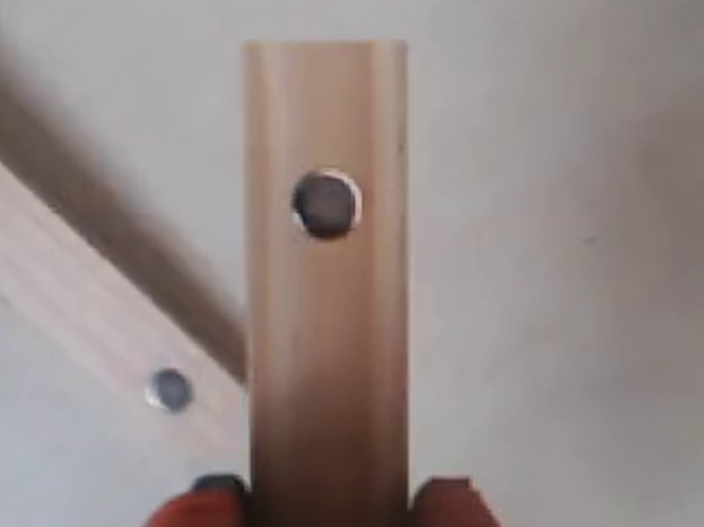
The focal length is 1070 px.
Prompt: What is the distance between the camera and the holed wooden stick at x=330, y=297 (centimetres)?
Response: 10 centimetres

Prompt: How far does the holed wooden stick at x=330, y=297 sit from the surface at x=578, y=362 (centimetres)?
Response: 9 centimetres

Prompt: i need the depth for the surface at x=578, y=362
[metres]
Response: 0.18 metres

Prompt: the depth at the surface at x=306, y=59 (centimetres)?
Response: 10 centimetres

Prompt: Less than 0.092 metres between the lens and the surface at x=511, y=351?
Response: no

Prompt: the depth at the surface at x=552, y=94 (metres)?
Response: 0.18 metres

